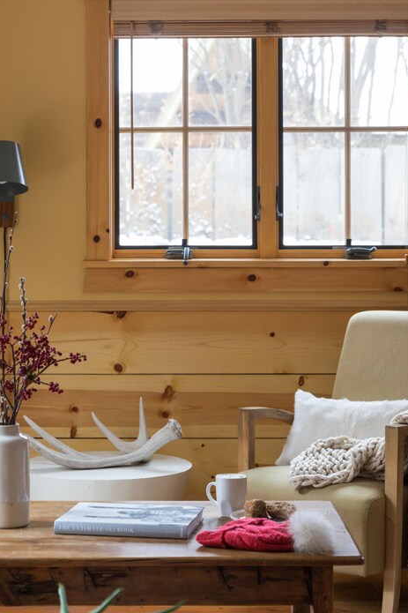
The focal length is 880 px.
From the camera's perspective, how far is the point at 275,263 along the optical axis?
363cm

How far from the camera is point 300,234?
3755 mm

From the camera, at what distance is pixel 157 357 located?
12.0 feet

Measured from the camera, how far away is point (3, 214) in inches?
143

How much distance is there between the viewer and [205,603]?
1.76 m

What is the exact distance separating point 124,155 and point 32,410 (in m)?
1.14

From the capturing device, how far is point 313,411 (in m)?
3.11

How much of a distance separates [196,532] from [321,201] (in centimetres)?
211

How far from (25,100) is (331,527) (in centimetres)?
248

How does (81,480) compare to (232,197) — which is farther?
(232,197)

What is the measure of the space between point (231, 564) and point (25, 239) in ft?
7.32

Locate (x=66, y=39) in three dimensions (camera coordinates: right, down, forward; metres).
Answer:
(-0.57, -1.10, 3.67)

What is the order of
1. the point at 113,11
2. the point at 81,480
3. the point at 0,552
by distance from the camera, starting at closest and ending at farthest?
the point at 0,552
the point at 81,480
the point at 113,11

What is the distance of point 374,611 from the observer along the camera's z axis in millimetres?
2780

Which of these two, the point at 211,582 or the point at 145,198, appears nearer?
the point at 211,582

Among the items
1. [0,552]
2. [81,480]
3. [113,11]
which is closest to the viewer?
[0,552]

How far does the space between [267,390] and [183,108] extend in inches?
48.5

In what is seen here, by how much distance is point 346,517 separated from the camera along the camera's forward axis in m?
2.59

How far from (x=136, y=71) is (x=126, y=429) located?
150 centimetres

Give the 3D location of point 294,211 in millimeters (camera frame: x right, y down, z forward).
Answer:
(383, -401, 3755)

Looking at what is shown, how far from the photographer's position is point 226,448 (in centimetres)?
365

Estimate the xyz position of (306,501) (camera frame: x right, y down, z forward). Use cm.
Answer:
(27, 52, 235)

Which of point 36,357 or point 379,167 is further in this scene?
point 379,167
